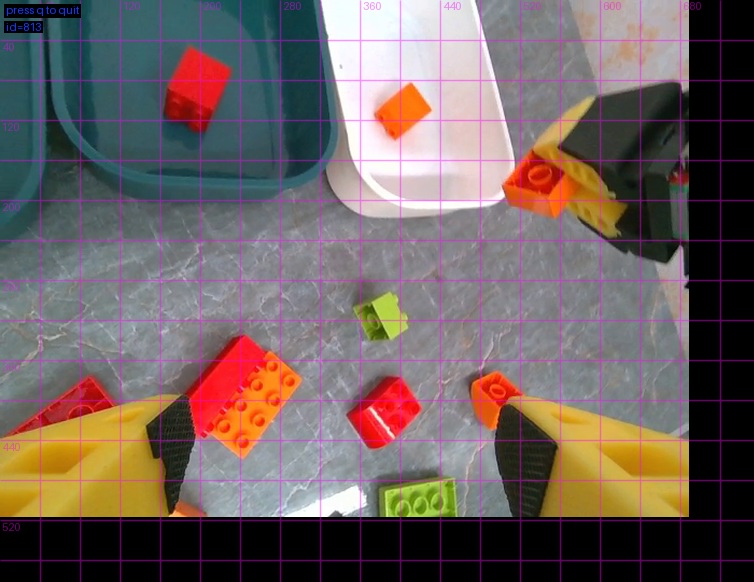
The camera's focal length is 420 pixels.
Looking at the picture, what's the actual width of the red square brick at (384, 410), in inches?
1.4 in.
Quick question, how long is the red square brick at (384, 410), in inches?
2.0 in.
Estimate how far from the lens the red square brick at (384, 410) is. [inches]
12.1 in.
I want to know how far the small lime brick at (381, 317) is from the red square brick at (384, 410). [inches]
2.7 in.
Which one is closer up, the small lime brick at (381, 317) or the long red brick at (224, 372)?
The long red brick.
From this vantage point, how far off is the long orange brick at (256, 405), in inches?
11.0 in.
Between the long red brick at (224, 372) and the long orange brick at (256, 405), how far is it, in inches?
1.6 in.
